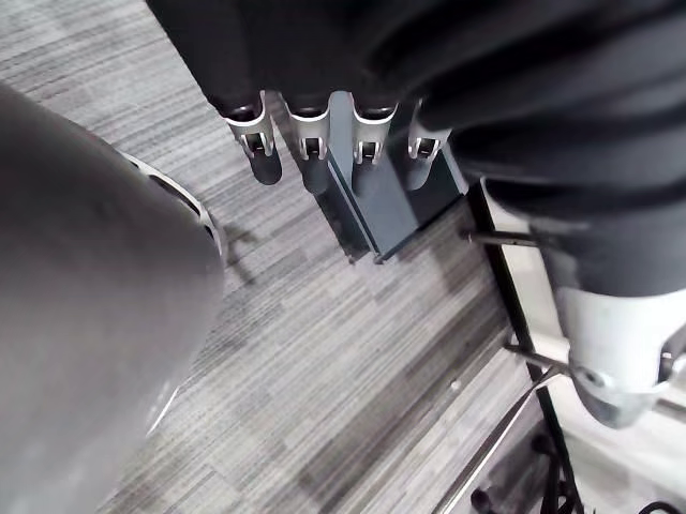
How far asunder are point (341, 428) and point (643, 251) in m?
0.792

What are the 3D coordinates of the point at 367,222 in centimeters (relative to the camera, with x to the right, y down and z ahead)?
(2.5, -7.9, 58.6)

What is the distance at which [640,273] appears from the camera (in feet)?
0.226

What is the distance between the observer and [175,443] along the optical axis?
0.602 meters

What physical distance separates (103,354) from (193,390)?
0.566 metres

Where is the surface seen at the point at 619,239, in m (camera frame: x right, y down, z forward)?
(0.053, -0.005, 0.065)

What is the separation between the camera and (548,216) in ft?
0.231

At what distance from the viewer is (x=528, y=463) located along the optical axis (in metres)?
1.215

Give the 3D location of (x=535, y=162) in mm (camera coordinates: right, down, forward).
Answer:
(35, -20, 62)

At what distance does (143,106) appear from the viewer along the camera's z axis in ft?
1.732

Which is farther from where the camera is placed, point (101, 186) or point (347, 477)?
point (347, 477)

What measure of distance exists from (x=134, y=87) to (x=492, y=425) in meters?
1.232

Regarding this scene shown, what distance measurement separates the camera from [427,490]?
2.986ft

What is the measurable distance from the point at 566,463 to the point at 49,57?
186.8 cm

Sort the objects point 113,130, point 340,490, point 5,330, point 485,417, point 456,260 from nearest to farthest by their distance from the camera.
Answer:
point 5,330 < point 113,130 < point 340,490 < point 456,260 < point 485,417

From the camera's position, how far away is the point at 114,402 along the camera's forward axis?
12.9cm

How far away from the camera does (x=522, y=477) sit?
1.199m

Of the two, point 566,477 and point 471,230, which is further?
point 566,477

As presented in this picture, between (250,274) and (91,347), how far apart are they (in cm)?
53.1

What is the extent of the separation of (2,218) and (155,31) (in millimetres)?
621

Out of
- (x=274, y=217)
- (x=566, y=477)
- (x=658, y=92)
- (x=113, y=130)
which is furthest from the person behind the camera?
(x=566, y=477)

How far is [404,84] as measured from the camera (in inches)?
2.67

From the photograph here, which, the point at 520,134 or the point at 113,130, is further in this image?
the point at 113,130
